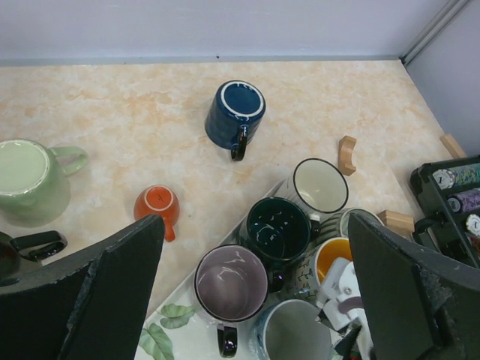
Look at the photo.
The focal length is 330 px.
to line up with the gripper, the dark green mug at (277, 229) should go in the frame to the left.
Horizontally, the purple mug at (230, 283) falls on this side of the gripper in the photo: left
